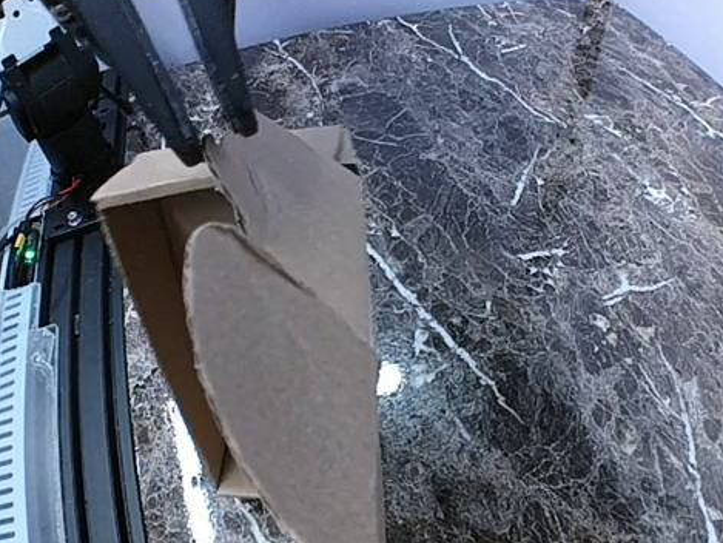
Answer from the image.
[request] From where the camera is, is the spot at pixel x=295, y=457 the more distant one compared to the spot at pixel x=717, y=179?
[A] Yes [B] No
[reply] B
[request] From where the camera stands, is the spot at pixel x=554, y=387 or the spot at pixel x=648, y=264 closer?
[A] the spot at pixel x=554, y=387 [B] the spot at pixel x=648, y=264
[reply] A
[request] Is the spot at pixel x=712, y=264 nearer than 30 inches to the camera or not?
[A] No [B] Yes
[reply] B
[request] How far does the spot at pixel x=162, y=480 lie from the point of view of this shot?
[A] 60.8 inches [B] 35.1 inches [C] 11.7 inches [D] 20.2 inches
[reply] C
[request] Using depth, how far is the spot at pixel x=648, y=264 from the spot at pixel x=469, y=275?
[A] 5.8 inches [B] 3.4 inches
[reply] A
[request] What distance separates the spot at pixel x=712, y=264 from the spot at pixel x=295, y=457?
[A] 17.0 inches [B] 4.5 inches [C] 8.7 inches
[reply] A
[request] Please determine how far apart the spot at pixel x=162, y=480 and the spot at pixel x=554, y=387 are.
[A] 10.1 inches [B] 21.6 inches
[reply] A
